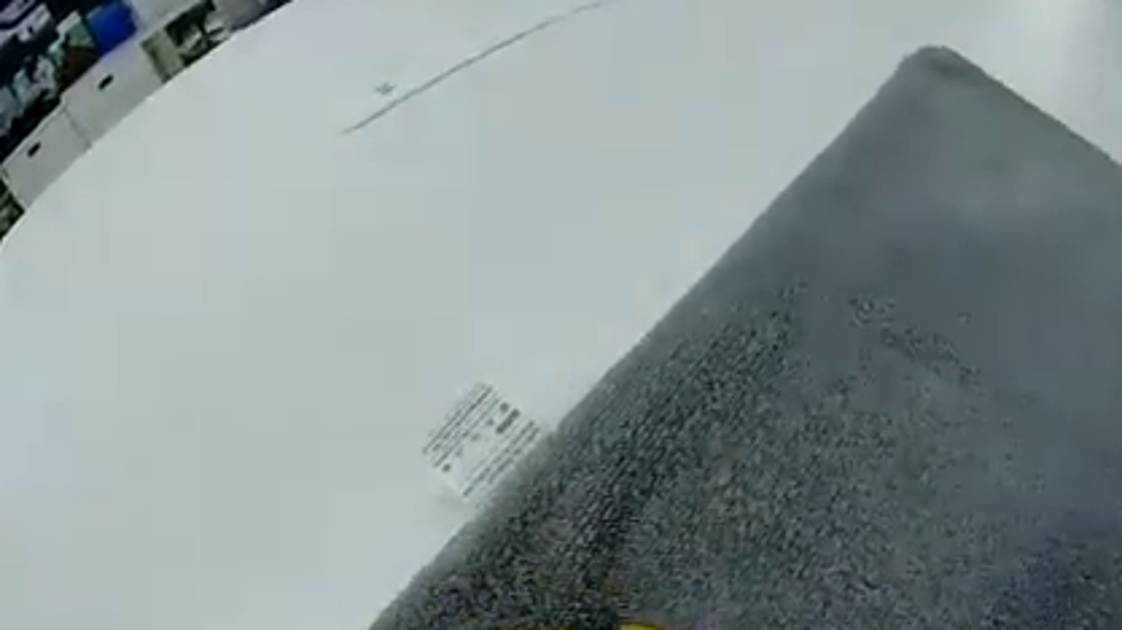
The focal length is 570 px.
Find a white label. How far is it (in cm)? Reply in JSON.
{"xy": [474, 445], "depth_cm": 14.3}
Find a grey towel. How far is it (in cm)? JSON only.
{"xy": [905, 459], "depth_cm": 12.3}
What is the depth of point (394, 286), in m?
0.205
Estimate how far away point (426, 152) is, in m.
0.258
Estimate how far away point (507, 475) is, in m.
0.136
